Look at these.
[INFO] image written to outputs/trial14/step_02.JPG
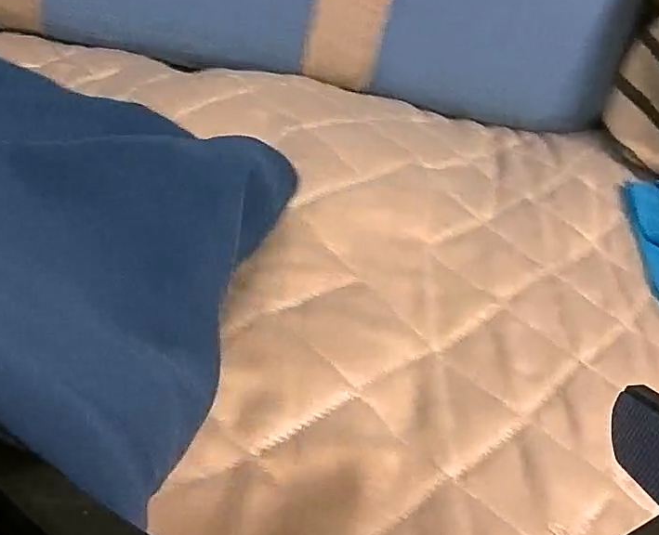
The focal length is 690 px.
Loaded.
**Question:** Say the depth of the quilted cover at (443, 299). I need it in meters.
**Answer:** Looks like 0.286 meters.

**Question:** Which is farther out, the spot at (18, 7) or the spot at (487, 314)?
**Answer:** The farther one is the spot at (18, 7).

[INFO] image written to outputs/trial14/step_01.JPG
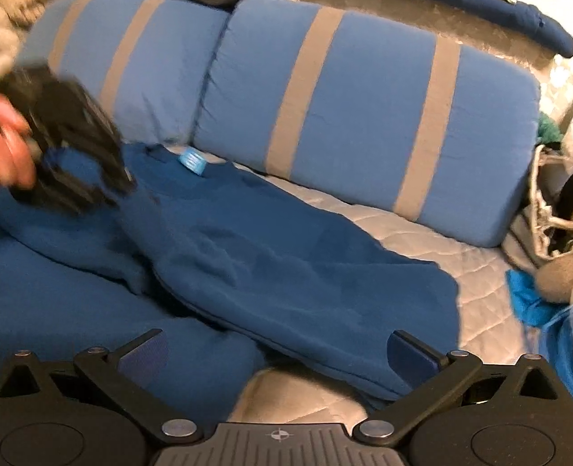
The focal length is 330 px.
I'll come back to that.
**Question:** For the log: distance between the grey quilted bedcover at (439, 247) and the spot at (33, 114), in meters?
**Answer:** ~0.507 meters

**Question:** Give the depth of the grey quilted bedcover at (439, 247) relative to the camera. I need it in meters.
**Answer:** About 0.454 meters.

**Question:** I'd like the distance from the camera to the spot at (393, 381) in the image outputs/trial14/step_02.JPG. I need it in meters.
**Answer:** That's 0.244 meters.

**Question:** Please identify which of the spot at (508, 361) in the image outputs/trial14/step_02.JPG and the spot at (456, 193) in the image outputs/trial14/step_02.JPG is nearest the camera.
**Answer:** It looks like the spot at (508, 361) in the image outputs/trial14/step_02.JPG is nearer.

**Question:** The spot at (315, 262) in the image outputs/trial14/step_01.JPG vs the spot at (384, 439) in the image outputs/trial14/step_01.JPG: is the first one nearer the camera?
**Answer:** nope

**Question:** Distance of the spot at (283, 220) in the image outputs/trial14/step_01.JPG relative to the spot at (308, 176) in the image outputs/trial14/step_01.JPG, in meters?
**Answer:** Roughly 0.147 meters.

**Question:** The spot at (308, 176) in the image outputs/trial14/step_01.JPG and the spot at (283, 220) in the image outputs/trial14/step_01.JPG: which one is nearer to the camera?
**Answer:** Looks like the spot at (283, 220) in the image outputs/trial14/step_01.JPG.

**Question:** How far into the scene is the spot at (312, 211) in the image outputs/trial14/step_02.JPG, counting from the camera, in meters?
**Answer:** About 0.306 meters from the camera.

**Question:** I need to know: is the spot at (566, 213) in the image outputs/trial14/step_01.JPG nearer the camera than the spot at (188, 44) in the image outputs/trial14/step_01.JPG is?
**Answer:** yep

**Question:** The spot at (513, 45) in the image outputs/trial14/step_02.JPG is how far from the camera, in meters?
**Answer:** It's 0.404 meters away.

